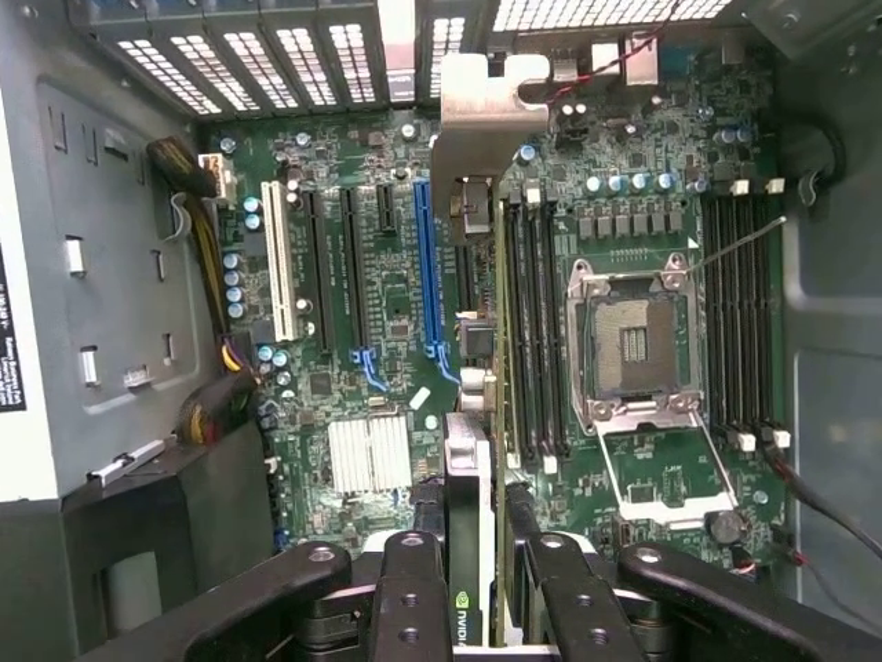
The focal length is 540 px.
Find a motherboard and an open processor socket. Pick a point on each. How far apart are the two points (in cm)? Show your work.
Motherboard: pixel (393, 297), depth ≈ 30.8 cm
Open processor socket: pixel (638, 338), depth ≈ 31.4 cm
Gap across the image ≈ 14.3 cm
Depth gap = 31.4 - 30.8 = 0.6 cm
Straight-line distance = √(gap across the image² + depth gap²) = √(14.3² + 0.6²) = 14.3 cm
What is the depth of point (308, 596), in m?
0.092
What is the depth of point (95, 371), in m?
0.191
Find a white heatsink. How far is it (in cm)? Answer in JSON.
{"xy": [370, 453], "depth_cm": 31.0}
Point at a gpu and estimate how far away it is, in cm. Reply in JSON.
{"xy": [470, 457], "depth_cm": 13.9}
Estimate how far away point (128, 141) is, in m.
0.227
